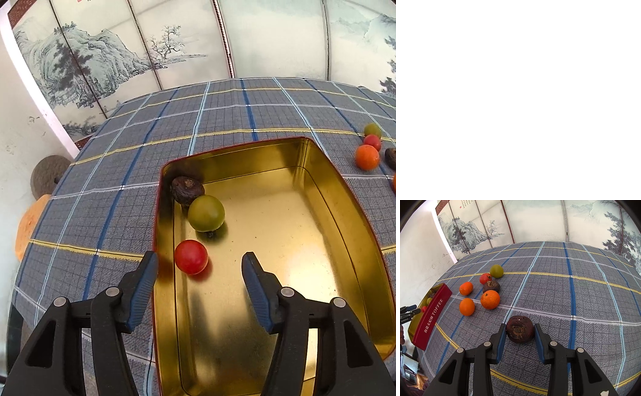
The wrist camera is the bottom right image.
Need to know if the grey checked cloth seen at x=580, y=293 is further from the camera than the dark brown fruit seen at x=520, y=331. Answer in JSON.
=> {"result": true}
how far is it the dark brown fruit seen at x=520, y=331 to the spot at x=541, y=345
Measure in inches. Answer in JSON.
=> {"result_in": 1.4}
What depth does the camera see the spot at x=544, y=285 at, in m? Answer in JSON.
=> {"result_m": 0.184}
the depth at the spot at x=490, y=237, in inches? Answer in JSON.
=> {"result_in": 37.1}
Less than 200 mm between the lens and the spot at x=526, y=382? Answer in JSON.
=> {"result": true}
